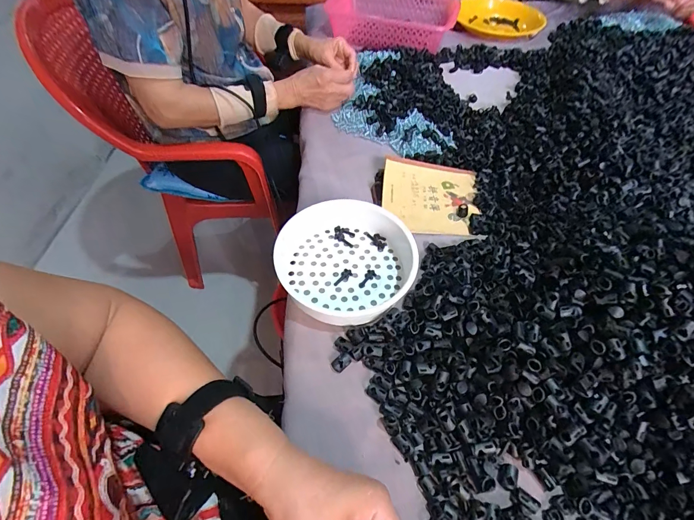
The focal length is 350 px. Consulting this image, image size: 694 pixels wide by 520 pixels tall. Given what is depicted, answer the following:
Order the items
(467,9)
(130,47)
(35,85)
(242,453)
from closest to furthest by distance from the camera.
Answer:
1. (242,453)
2. (130,47)
3. (467,9)
4. (35,85)

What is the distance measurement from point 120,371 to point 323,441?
18.4 cm

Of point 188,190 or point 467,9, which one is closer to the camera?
point 188,190

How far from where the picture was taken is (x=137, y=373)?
0.283 m

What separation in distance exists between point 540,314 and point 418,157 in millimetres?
336

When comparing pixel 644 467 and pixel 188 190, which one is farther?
pixel 188 190

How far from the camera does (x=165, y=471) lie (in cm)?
28.0

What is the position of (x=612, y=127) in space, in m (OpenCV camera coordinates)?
(0.390, -0.194, 0.508)

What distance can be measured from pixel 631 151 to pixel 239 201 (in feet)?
2.351

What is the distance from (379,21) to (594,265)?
694 millimetres

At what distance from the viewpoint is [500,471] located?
0.311 m

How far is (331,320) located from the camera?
399 millimetres

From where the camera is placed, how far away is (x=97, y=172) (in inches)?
54.17

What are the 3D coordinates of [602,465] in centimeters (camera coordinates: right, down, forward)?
(22.4, 18.1, 30.4)

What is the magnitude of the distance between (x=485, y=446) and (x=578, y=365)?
115 mm

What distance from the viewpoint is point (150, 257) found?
1.131 meters

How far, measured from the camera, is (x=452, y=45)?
841 mm

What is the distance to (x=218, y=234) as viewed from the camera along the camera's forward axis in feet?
4.000

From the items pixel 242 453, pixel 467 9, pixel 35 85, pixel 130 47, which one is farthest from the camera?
pixel 35 85

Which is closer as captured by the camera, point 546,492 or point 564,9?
point 546,492

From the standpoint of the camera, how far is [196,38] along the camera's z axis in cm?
59.1

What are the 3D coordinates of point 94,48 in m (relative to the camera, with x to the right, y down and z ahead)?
(-0.485, -0.405, 0.663)

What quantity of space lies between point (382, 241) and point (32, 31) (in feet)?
2.458
